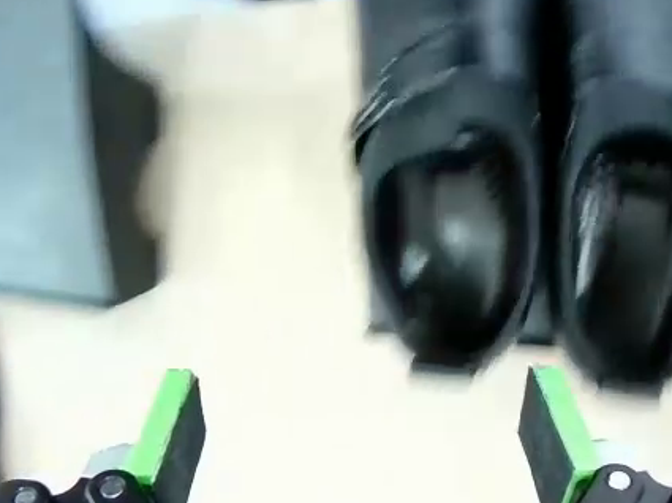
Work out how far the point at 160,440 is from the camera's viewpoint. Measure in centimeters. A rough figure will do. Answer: 11 cm
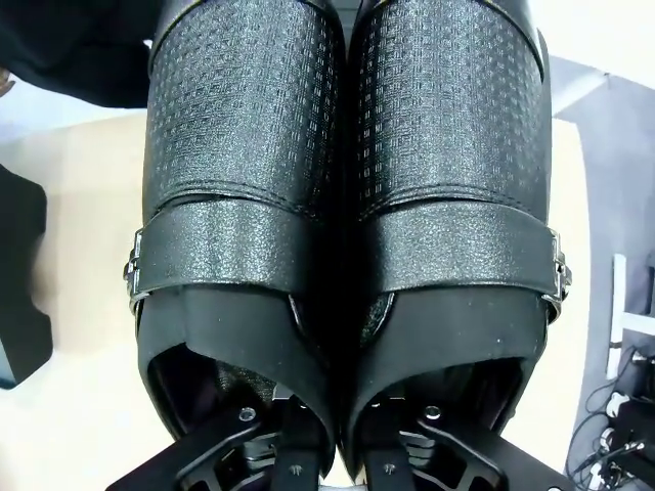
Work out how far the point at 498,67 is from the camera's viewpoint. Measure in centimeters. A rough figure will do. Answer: 9 cm
